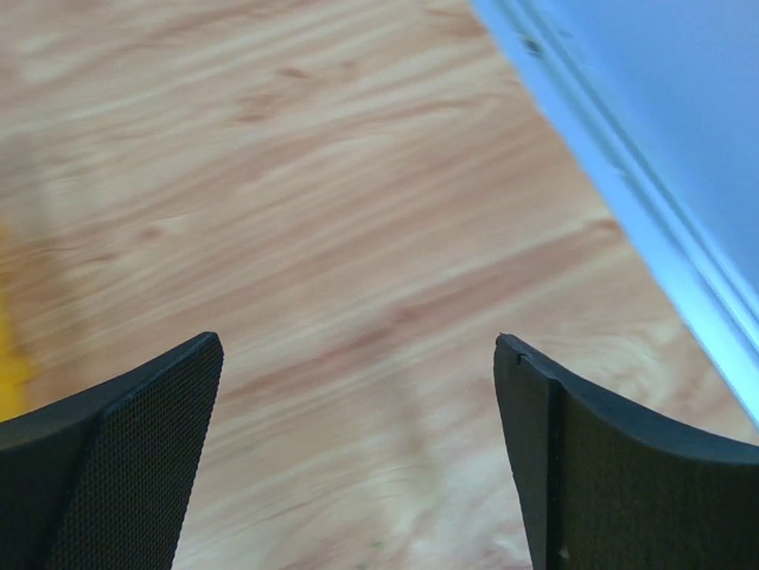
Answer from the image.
1. What lateral correction lines the TCP up with the metal rail seen at column 686, row 273?
right 199 mm
2. What's the depth of the metal rail seen at column 686, row 273 in this frame?
318 mm
